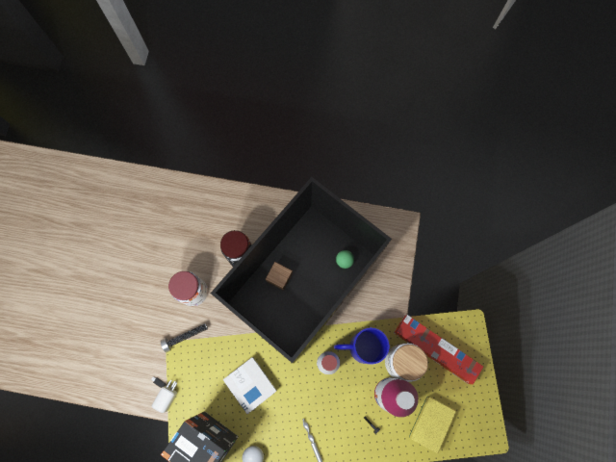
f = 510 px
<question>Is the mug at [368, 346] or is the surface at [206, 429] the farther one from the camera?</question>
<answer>the mug at [368, 346]</answer>
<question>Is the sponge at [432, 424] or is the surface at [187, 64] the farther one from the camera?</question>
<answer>the surface at [187, 64]</answer>
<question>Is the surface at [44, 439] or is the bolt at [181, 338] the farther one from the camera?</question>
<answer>the surface at [44, 439]</answer>
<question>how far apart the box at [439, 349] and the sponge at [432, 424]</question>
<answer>14.9cm</answer>
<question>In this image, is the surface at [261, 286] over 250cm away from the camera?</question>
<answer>no</answer>
